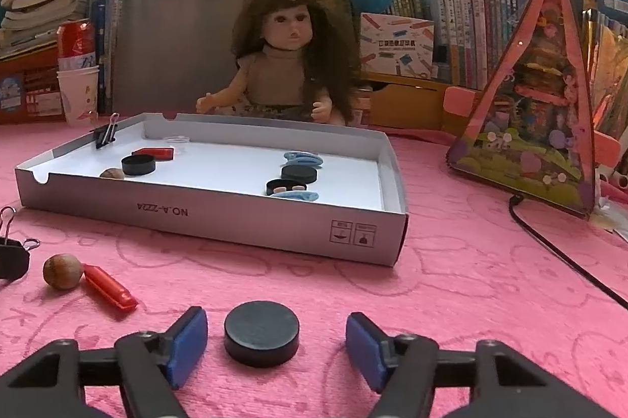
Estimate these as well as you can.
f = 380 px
relative to the pink triangular toy house, is the tray seen at (214, 215) down or up in the photo Down
how far and which way, in camera directions (left/right, up/down, forward/back), is the tray seen at (214, 215) from the black disc seen at (262, 333)? Left by 0.03 m, up by 0.05 m and forward by 0.08 m
With the black disc as the destination, does the pink triangular toy house travel closer to the camera or farther from the camera? Closer
Locate the tray seen at (214, 215) first; is the pink triangular toy house on its left or right side in the image? Right
Looking at the gripper camera image, is the black disc narrower than 0.019 m? No
